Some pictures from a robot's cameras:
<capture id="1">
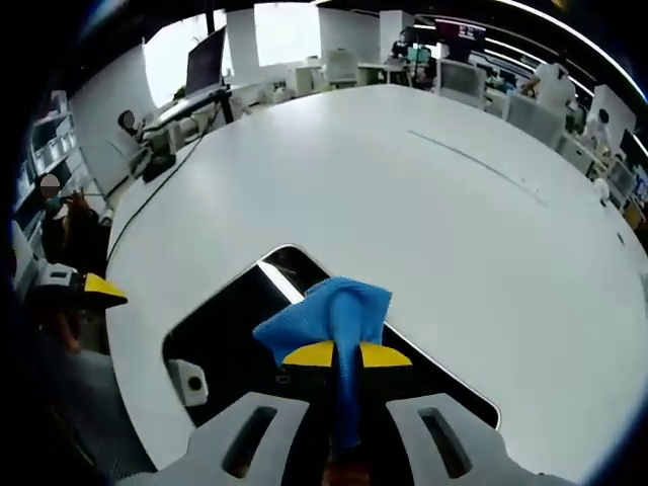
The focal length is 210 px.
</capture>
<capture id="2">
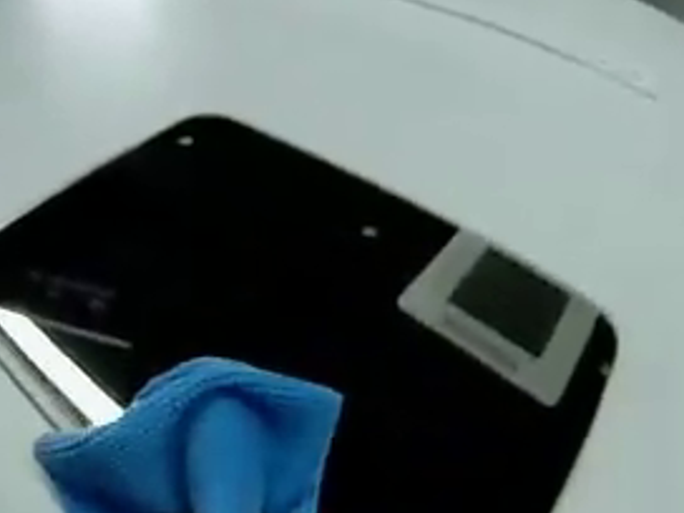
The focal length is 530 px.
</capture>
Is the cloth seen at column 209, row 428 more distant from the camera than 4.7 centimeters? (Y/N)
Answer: Y.
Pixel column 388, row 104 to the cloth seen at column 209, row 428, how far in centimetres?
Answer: 24.3 centimeters.
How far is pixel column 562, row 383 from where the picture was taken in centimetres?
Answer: 17.0 centimeters.
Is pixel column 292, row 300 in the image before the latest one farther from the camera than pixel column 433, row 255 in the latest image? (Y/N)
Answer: N.
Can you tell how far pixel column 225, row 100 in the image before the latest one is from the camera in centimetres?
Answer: 61.1 centimeters.
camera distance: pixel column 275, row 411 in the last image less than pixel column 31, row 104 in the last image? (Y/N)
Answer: Y.
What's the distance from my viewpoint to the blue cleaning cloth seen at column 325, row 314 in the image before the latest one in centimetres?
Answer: 12.0 centimeters.
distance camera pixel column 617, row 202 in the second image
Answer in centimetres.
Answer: 27.1 centimeters.
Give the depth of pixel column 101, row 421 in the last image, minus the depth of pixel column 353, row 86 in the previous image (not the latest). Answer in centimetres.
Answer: -248.4 centimeters.
